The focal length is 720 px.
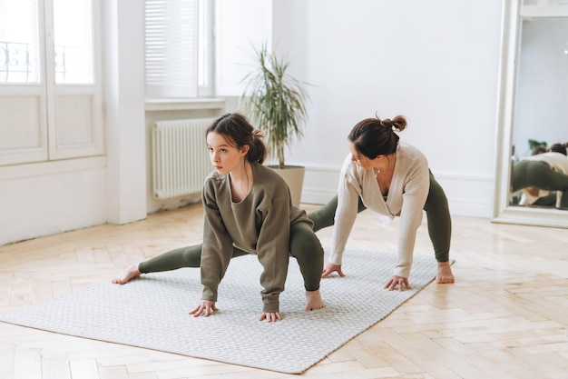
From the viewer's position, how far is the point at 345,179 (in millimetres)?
3062

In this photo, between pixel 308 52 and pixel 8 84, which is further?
pixel 308 52

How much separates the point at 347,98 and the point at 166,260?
2709mm

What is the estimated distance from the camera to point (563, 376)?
6.91 ft

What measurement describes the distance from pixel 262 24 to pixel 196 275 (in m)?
2.56

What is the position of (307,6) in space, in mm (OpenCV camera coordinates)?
(173, -1361, 5359)

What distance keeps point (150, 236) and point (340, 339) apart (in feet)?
6.61

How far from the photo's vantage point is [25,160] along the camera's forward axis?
3.94m

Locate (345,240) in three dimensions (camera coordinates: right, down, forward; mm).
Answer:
(270, 224, 3162)

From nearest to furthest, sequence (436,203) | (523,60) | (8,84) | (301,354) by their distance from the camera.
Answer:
(301,354) < (436,203) < (8,84) < (523,60)

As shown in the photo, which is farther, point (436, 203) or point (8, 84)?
point (8, 84)

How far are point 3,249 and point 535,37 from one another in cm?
345

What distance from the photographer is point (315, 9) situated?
5.34m

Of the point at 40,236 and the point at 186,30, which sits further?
the point at 186,30

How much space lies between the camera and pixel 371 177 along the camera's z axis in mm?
3020

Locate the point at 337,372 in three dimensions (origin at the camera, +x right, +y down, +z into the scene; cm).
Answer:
(16, 54, 213)

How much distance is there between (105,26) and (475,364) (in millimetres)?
3129

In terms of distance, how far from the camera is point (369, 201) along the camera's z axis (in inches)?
122

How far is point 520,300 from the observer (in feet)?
9.62

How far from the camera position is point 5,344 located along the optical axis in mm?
2344

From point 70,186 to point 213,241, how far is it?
1907 millimetres

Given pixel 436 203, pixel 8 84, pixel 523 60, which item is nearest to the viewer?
pixel 436 203

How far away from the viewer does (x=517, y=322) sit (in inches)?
104
